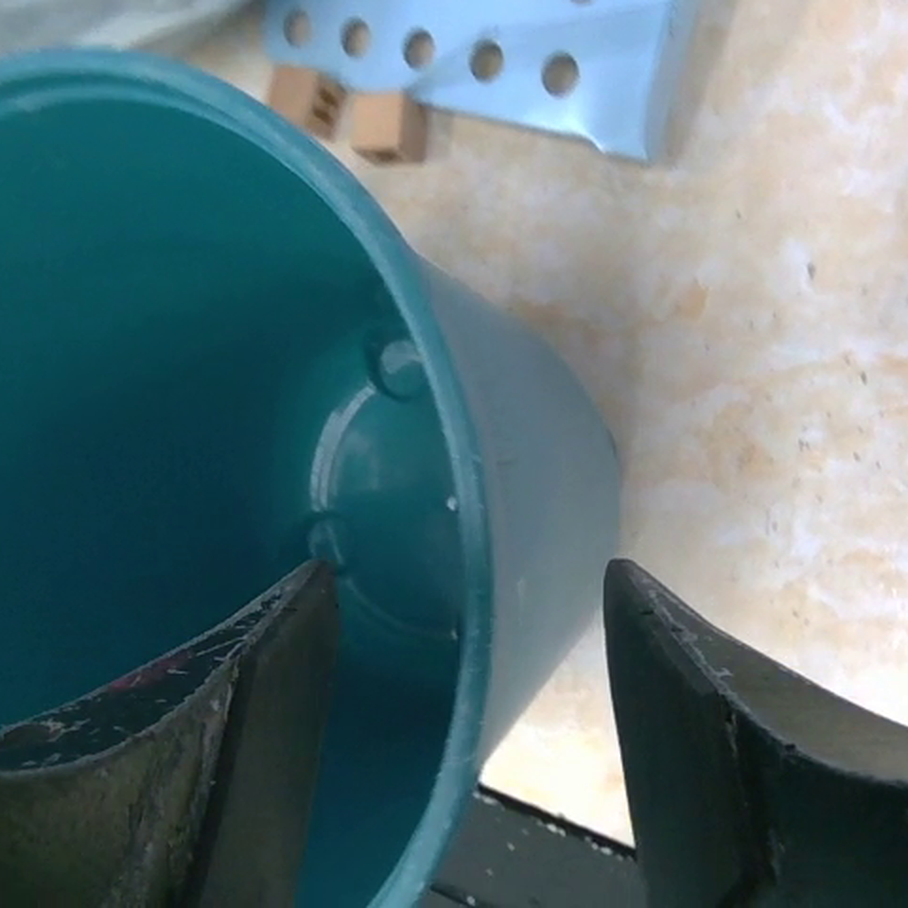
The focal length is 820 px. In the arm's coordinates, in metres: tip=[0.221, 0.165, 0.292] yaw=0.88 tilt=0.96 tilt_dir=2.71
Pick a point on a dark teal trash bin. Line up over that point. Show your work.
Dark teal trash bin: pixel (120, 379)
Spot straight below the gripper: (481, 569)
Gap right in the image ≈ -0.192 m
Gap up in the image ≈ 0.060 m
Image right, in the arm's axes = (cos(yaw), sin(yaw)) = (cos(0.88), sin(0.88)) = (0.637, 0.771)
Image up, in the arm's axes = (-sin(yaw), cos(yaw)) = (-0.771, 0.637)
Move = gap right × image right + gap up × image up = -0.192 × (0.637, 0.771) + 0.060 × (-0.771, 0.637) = (-0.169, -0.110) m
New position = tip + move = (0.221, 0.165) + (-0.169, -0.110) = (0.052, 0.055) m
Length of the move = √((-0.169)² + (-0.110)²) = 0.202 m
Lined up before the move (within 0.02 m)? 0.202 ≥ 0.02, so no
